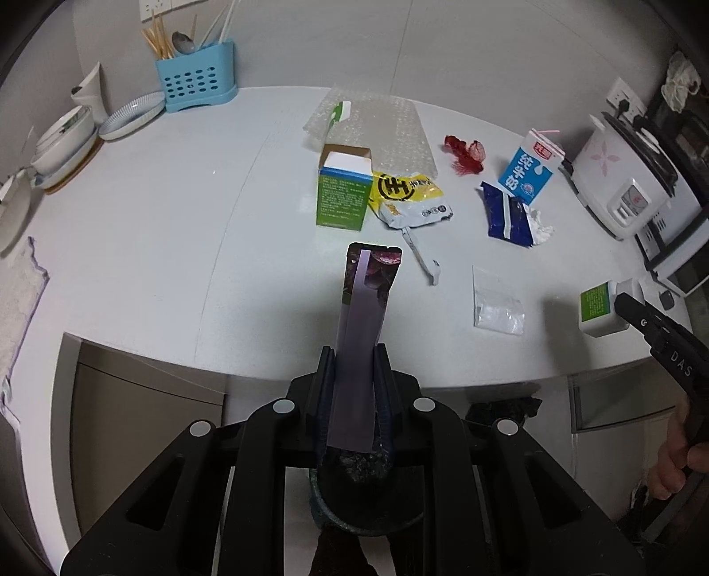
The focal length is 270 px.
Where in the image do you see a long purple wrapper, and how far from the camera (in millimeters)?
[361, 319], 128 millimeters

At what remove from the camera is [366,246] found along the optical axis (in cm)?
13.6

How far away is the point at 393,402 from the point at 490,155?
494 mm

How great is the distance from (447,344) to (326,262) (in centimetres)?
13.6

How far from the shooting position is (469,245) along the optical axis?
0.960ft

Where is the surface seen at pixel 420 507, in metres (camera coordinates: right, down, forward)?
(0.141, 0.448, 0.419)

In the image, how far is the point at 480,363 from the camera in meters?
0.231

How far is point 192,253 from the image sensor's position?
0.801 feet

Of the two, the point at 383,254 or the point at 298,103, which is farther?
the point at 298,103

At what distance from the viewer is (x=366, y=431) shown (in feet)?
0.381

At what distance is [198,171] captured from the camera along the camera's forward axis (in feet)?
0.983

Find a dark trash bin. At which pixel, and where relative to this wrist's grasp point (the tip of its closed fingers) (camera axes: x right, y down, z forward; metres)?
(364, 496), offset (0.032, 0.505, 0.437)

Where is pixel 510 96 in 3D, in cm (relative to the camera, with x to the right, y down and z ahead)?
(34.8, -42.7, 40.8)

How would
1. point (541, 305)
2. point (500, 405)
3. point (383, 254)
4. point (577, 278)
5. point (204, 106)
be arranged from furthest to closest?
point (500, 405) > point (204, 106) > point (577, 278) > point (541, 305) > point (383, 254)

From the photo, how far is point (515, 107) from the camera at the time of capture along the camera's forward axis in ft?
1.404

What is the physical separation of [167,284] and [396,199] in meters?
0.262

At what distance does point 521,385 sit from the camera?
0.772 ft

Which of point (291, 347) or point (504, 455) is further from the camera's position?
point (291, 347)

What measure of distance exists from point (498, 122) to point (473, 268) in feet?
1.525
